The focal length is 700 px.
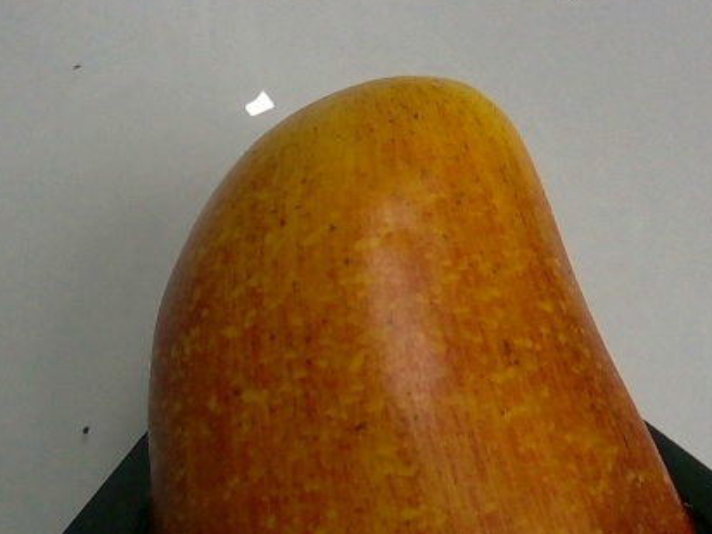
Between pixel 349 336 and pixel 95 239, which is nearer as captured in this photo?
pixel 349 336

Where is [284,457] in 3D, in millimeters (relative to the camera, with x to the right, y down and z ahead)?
(-6, 17, 61)

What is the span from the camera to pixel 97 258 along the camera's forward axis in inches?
5.26

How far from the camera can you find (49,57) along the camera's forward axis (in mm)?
151

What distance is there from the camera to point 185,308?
7.3cm

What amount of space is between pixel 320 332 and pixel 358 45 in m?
0.116

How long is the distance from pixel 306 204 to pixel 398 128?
1.4 cm

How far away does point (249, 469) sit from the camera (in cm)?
6.2

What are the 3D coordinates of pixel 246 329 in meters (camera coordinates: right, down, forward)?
(-0.011, 0.006, 0.067)

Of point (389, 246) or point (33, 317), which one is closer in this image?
point (389, 246)

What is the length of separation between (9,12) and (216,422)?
133 millimetres

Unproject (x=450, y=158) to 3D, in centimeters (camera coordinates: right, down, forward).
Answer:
(1.0, -1.2, 7.5)

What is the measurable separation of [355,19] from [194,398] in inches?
4.97

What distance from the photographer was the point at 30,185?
0.139m

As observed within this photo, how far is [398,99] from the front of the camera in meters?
0.079

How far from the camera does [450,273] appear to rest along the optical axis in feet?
0.222

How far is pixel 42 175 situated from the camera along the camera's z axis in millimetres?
140

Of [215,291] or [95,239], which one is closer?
[215,291]

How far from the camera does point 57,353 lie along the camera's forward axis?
0.411 ft

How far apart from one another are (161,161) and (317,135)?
7.6 cm

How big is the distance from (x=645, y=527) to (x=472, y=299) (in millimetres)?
25
